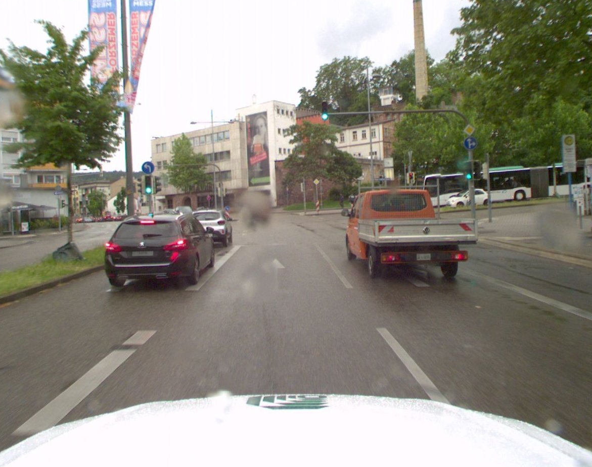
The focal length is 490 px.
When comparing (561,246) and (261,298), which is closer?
(261,298)

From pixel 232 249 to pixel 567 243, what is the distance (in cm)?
1082

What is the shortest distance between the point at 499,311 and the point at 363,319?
209 centimetres

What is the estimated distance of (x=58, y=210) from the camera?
46.4 metres

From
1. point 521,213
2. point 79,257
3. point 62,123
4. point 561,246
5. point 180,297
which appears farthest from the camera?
point 521,213

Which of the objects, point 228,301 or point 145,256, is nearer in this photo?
point 228,301

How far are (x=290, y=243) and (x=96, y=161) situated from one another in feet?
27.8

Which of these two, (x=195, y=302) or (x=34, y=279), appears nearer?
(x=195, y=302)

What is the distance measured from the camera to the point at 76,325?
265 inches

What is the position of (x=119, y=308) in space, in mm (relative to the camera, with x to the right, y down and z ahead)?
(-2837, 1181, 7820)

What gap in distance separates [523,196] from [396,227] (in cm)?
3905

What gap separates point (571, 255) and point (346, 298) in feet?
24.7

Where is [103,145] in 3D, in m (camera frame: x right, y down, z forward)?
(-5.29, -2.40, 13.14)

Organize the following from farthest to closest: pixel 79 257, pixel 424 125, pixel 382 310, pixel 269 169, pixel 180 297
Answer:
pixel 269 169 → pixel 424 125 → pixel 79 257 → pixel 180 297 → pixel 382 310

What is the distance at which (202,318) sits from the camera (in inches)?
282

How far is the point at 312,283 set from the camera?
996cm

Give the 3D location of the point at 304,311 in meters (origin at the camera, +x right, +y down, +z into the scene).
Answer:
(0.12, 1.16, 7.54)

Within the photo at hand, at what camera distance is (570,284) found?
30.7ft

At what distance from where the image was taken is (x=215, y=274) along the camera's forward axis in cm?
1135

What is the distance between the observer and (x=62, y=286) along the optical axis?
10180 mm

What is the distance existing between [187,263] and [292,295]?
2.13 meters

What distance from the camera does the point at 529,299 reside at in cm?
813

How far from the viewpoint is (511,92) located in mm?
15254
